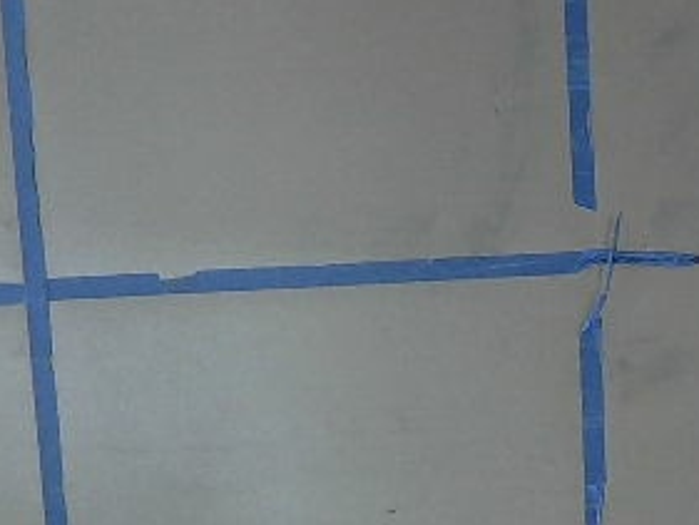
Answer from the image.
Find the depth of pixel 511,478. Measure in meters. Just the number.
0.510
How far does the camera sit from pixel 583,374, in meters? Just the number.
0.501
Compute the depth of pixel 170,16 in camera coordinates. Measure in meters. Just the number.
0.506
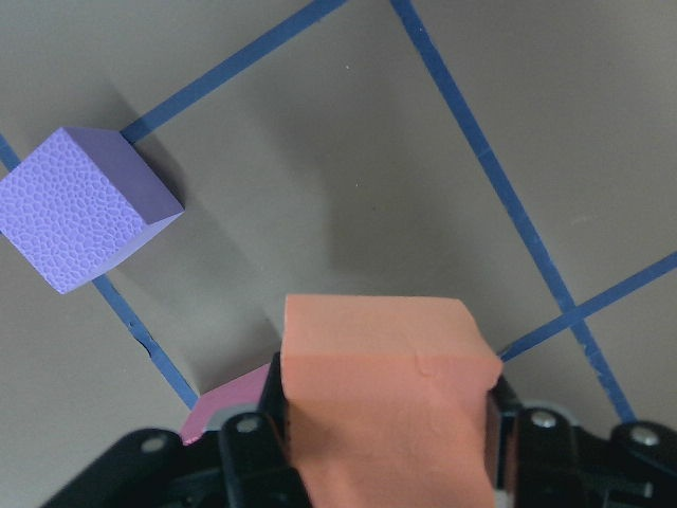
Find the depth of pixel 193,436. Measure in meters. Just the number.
0.265
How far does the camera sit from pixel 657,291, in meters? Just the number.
0.314
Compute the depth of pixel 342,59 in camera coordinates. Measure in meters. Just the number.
0.280
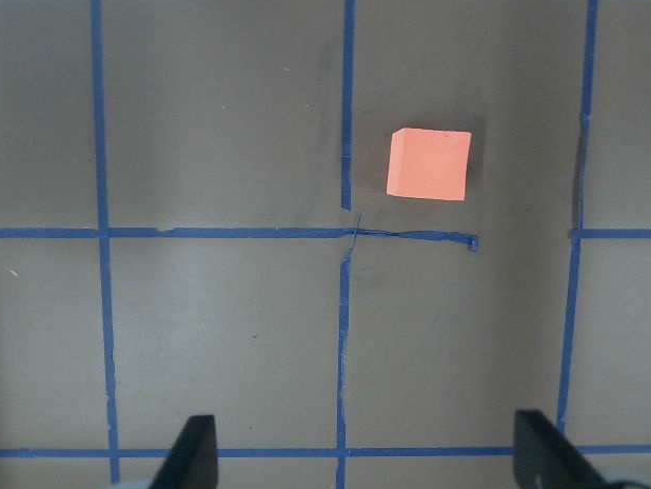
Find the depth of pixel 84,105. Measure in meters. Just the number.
0.470
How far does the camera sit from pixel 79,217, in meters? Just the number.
0.484
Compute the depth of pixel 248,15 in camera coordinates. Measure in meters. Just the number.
0.462
